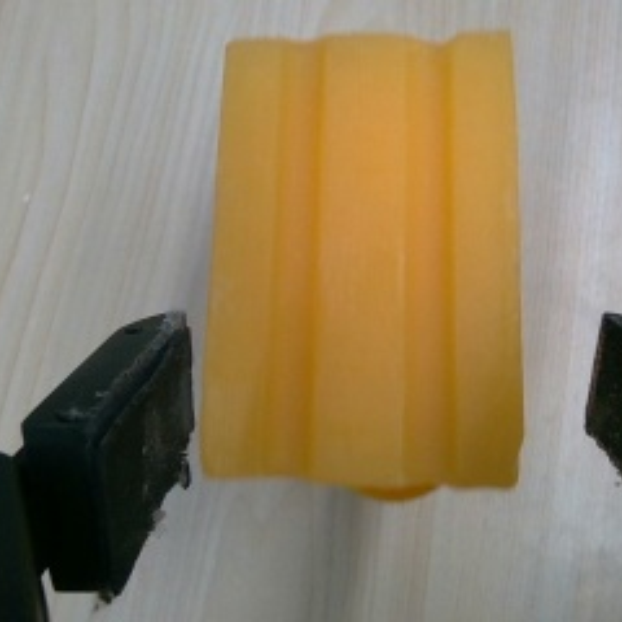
The true width of the orange ridged block is 0.068 meters.
The object referred to as the orange ridged block is roughly 0.104 meters long.
